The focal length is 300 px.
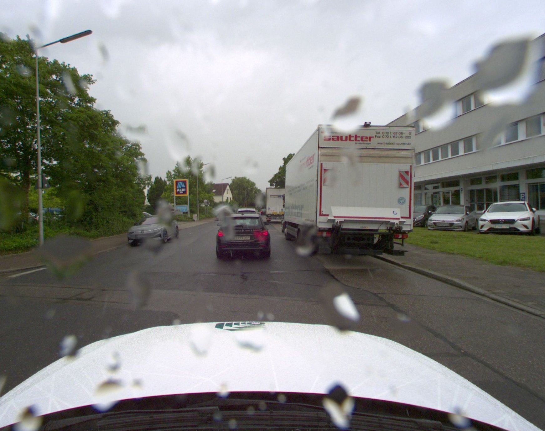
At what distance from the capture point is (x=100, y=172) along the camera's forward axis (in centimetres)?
2165

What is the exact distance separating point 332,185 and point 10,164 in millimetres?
14492

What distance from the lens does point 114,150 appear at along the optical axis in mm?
20394

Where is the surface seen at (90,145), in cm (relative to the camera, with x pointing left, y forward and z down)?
(1266, 1935, -474)

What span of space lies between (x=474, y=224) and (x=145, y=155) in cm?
2547

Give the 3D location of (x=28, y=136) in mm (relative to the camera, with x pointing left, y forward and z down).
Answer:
(10458, 11610, -3325)

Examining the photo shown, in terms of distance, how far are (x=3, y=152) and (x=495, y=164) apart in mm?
32418

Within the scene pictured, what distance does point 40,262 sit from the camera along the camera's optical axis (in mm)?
9263

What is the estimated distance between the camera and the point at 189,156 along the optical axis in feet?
181

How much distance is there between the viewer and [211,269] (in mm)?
7898

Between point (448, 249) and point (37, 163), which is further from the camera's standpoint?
point (37, 163)

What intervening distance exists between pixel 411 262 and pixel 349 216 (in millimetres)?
2382

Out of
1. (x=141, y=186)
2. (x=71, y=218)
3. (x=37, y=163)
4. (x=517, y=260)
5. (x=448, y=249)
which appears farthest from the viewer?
(x=141, y=186)

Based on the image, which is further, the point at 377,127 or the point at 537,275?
the point at 377,127

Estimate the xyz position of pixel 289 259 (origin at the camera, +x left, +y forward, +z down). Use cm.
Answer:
(-43, 948, 132)

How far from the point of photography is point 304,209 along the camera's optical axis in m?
10.2

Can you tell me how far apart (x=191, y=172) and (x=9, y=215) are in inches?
1651

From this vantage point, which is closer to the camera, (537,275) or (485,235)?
(537,275)

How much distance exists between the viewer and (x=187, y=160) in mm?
55192

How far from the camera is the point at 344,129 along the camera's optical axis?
27.6ft

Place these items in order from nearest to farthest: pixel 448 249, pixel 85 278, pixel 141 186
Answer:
pixel 85 278 < pixel 448 249 < pixel 141 186

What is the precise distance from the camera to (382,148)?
27.9 ft

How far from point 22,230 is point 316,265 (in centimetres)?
1343
